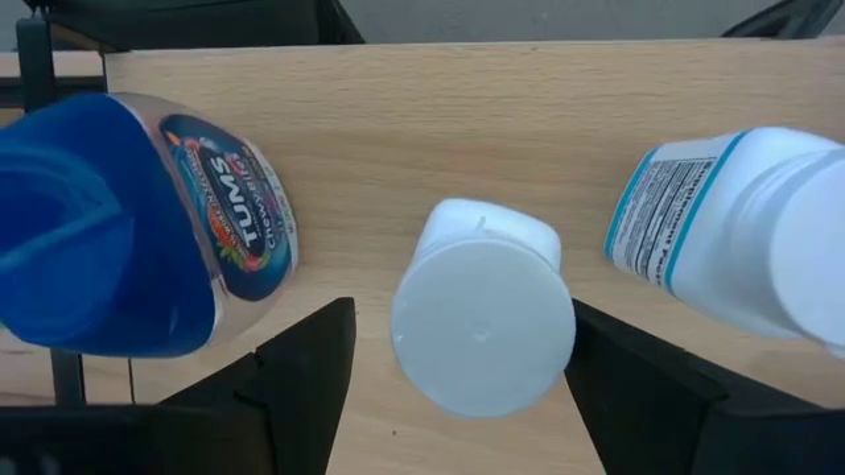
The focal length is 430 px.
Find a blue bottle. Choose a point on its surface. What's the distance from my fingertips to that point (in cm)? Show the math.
Where the fingertips would meet: pixel (460, 313), depth: about 10.9 cm
Blue bottle: pixel (114, 244), depth: about 9.1 cm
Ahead = object depth - fingertip depth = 9.1 - 10.9 = -1.8 cm
Right of the fingertips: about -7.6 cm
Down from the fingertips: about -1.7 cm
Straight-line distance = sqrt(ahead^2 + right^2 + down^2) = sqrt((-1.8)^2 + (-7.6)^2 + (-1.7)^2) = 8.0 cm
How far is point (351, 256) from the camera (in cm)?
17.8
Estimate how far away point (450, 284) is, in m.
0.087
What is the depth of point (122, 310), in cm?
9.5
